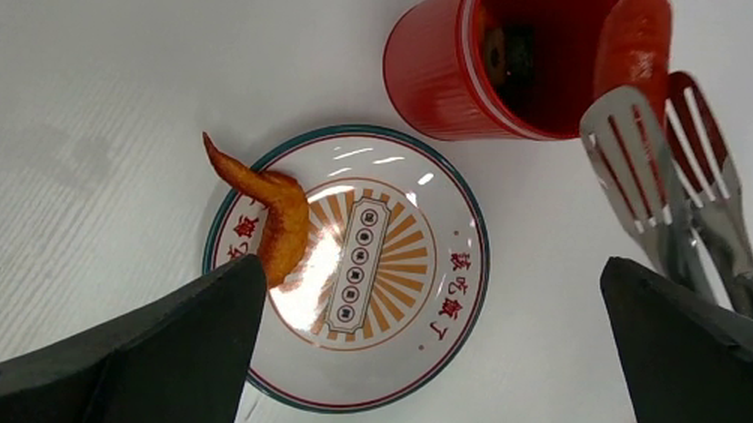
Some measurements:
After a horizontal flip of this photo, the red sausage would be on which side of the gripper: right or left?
left
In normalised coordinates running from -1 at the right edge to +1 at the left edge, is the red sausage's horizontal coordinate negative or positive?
negative
